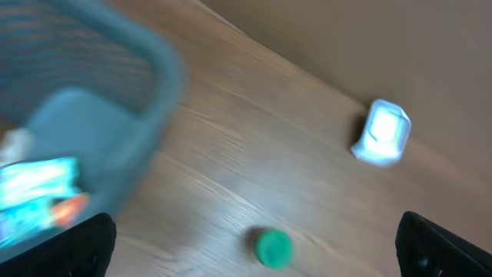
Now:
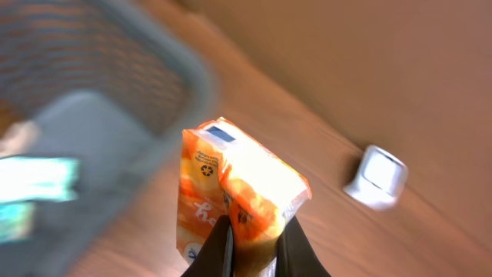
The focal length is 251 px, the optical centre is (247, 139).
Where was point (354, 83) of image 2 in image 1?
[348, 36]
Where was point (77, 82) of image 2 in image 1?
[60, 81]
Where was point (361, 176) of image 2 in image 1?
[367, 134]
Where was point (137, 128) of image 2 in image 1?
[127, 118]
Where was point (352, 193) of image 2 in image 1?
[358, 152]
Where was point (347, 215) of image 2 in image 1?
[354, 175]
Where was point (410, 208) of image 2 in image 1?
[422, 159]
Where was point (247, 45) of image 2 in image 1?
[231, 11]
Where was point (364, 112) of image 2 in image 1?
[363, 66]
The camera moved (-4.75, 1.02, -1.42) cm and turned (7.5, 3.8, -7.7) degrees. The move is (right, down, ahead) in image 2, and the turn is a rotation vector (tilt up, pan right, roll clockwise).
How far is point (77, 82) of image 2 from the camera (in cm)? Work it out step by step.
Same point in image 1: (60, 81)
Lens distortion: small
Corrected for the turn = (60, 81) rotated by (-7.5, -3.8, 7.7) degrees = (46, 87)
Shift in x = 46 - 77 = -31 px
Pixels from centre = 46 - 247 = -201 px
Depth = (focal length × move right - pixels from centre × move ahead) / shift = (251 × (-4.75) - (-201) × (-1.42)) / (-31) = (-1192.25 - 285.42) / (-31) = -1477.67 / (-31) = 47.7 cm
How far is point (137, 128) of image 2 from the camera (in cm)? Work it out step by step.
Same point in image 1: (127, 118)
Lens distortion: small
Corrected for the turn = (127, 118) rotated by (-7.5, -3.8, 7.7) degrees = (109, 133)
Shift in x = 109 - 137 = -28 px
Pixels from centre = 109 - 247 = -138 px
Depth = (focal length × move right - pixels from centre × move ahead) / shift = (251 × (-4.75) - (-138) × (-1.42)) / (-28) = (-1192.25 - 195.96) / (-28) = -1388.21 / (-28) = 49.6 cm
